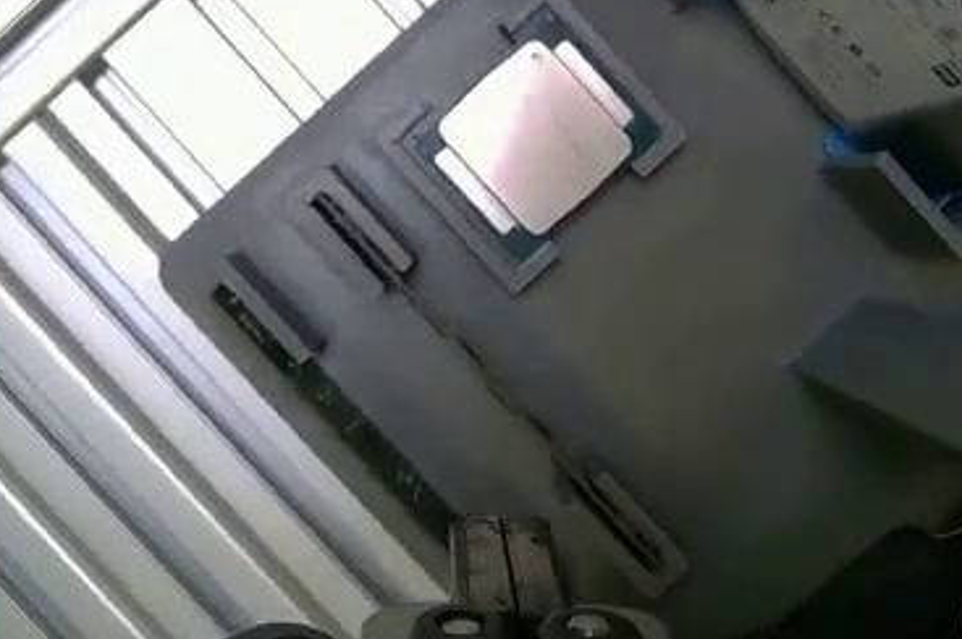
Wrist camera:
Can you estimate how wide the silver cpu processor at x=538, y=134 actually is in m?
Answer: 0.048
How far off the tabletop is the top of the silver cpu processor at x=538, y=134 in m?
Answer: 0.022
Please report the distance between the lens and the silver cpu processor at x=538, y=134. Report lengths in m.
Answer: 0.278
